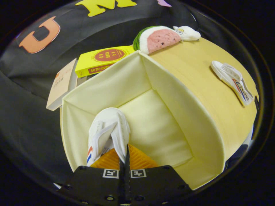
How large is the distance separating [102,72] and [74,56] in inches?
22.05

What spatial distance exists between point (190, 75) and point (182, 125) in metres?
0.22

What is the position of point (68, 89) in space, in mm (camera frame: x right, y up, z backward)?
(-222, 54, -237)

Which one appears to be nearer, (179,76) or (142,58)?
(142,58)

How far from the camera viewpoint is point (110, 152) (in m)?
0.11

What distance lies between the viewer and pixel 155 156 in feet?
0.66

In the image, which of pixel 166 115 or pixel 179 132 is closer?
pixel 179 132

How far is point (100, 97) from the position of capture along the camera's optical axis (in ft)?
0.60

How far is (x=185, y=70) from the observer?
0.31 m

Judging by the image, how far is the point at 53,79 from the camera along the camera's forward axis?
449 millimetres

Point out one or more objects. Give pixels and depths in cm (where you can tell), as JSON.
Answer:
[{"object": "yellow book", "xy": [101, 60], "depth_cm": 29.8}, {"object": "pale wooden desk", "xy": [198, 71], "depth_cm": 29.0}, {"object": "white canvas shoe", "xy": [108, 130]}, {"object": "open cream fabric storage box", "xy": [169, 114], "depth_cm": 24.6}, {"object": "beige book", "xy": [62, 84], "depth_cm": 26.7}, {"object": "watermelon-slice plush", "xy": [160, 38]}]

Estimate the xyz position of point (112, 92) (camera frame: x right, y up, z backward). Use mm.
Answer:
(-53, 25, -192)

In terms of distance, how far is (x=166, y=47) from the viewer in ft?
1.27

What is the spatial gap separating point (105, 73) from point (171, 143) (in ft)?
0.78

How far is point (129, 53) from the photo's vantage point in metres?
0.34

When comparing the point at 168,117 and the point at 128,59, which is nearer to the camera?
the point at 128,59

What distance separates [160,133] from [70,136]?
21.0cm

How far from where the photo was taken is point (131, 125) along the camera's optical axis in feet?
0.83
